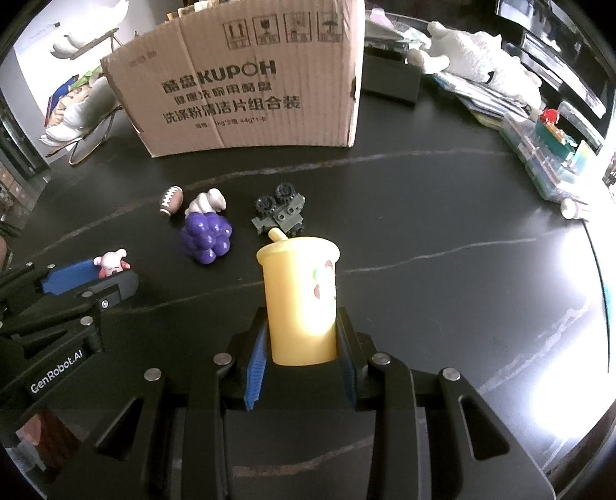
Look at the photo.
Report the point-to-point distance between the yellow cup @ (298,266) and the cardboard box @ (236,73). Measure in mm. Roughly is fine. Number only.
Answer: 161
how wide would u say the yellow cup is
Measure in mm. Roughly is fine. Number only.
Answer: 31
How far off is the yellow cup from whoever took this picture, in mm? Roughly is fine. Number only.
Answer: 99
